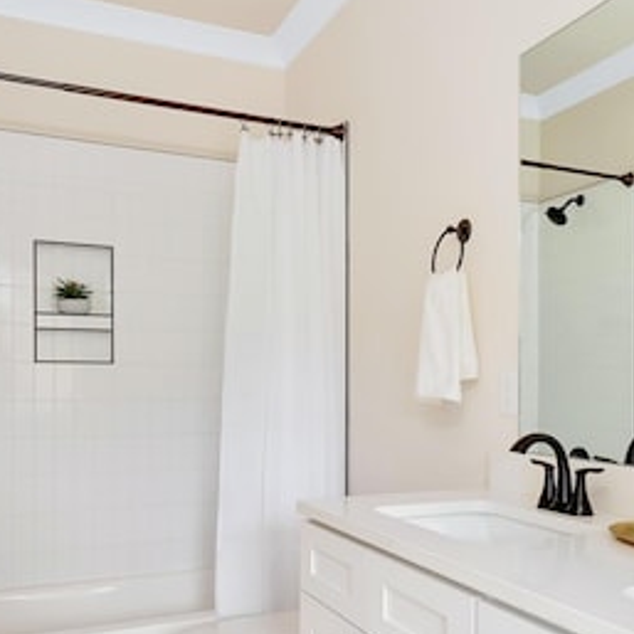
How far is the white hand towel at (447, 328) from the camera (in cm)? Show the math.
Endpoints: (456, 269), (445, 402)
True span ≈ 36.0 cm
Span in pixels = √((456 - 445)² + (402 - 269)²) = 133 px
Focal length ≈ 750 px
Distance from the camera = focal length · true span / span in pixels = 750 · 36.0 / 133 = 203.0 cm
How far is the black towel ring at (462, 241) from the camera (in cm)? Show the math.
Endpoints: (469, 219), (431, 273)
True span ≈ 18.1 cm
Span in pixels = √((469 - 431)² + (273 - 219)²) = 66 px
Distance from the camera = focal length · true span / span in pixels = 750 · 18.1 / 66 = 205.7 cm
